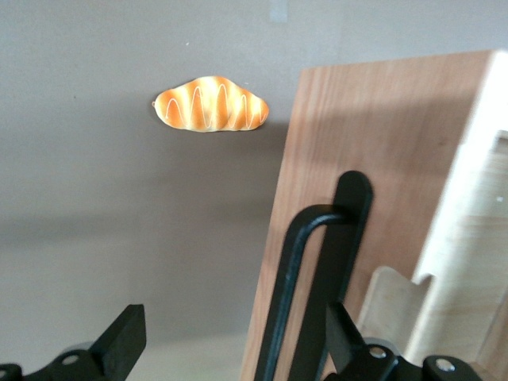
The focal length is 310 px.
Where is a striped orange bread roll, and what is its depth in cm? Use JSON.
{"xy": [209, 103], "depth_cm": 34.3}
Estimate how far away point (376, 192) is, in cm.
15.1
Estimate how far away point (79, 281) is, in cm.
39.4
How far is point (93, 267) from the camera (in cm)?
39.4
